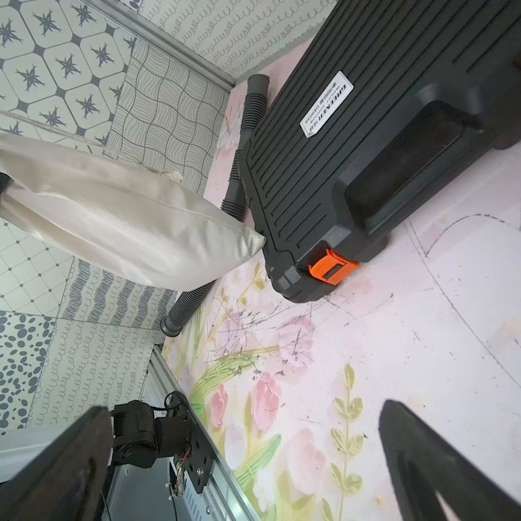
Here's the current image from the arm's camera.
How far is the fingertip position from the black case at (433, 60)? Reply in plain English.
=> The gap from the gripper tips to the black case is around 300 millimeters.
